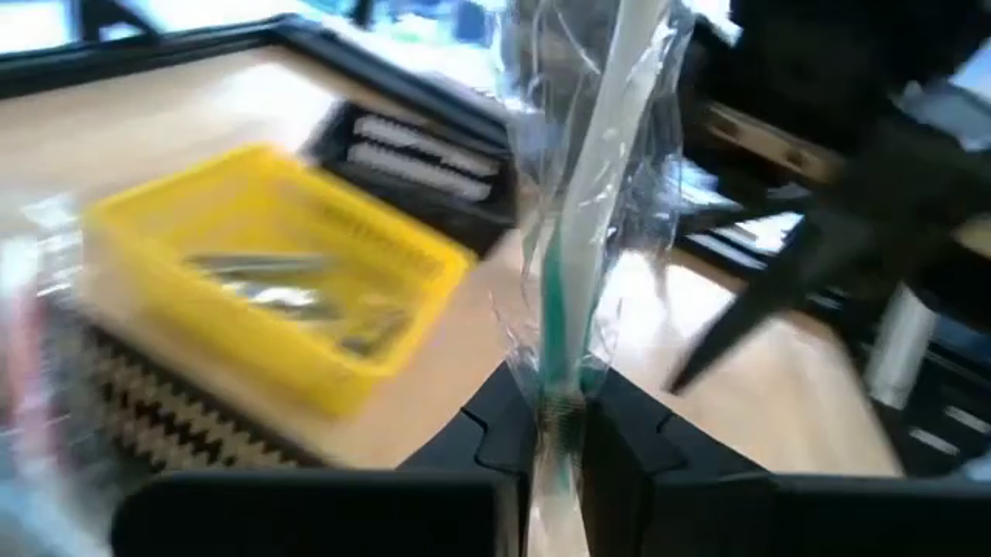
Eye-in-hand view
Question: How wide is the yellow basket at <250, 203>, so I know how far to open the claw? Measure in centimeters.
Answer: 15.2 cm

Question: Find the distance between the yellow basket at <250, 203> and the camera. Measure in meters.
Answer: 0.307 m

